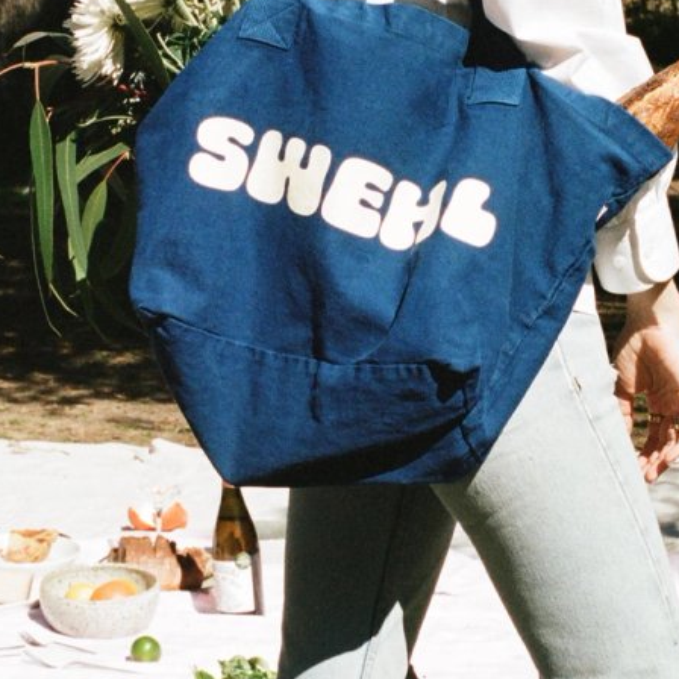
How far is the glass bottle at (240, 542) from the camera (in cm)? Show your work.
Opposite edges: (236, 487), (236, 615)
Real size: about 28.0 cm
Size in pixels = 615 - 487 = 128 px
Focal length: about 2070 px
Distance = focal length * real size / size in pixels = 2070 * 28.0 / 128 = 452.8 cm
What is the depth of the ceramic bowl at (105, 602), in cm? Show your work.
Opposite edges: (36, 602), (158, 602)
Real size: about 25.5 cm
Size in pixels = 158 - 36 = 122 px
Distance = focal length * real size / size in pixels = 2070 * 25.5 / 122 = 432.7 cm
